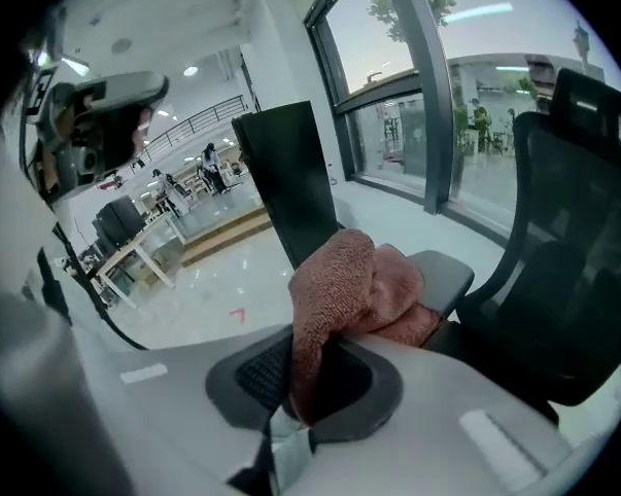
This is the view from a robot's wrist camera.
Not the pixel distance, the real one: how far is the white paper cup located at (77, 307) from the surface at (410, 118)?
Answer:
I can't see the white paper cup here.
Looking at this photo, would you say the surface at (201, 330) is nearer to the camera than the dark upright panel? Return a boolean.
Answer:
False
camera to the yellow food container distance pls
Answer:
This photo doesn't show any yellow food container.
